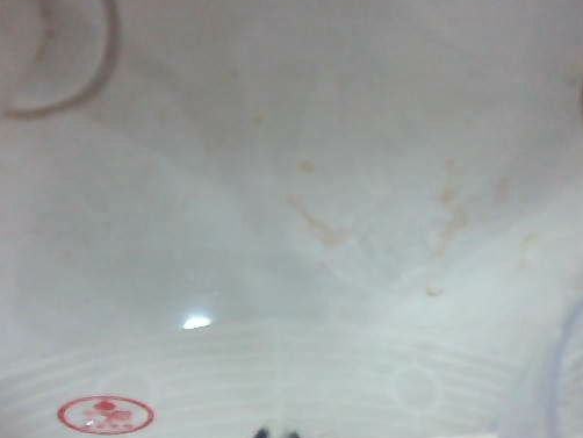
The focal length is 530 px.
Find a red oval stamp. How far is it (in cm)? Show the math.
Position in the image: (91, 414)
Endpoints: (57, 414), (153, 414)
Apparent size = 153 − 57 = 96 px
True size ≈ 2.7 cm
Distance from the camera = focal length × true size / apparent size = 530 × 2.7 / 96 = 14.9 cm
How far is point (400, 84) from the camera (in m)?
0.081
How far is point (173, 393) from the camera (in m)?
0.148
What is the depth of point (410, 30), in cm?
7.5
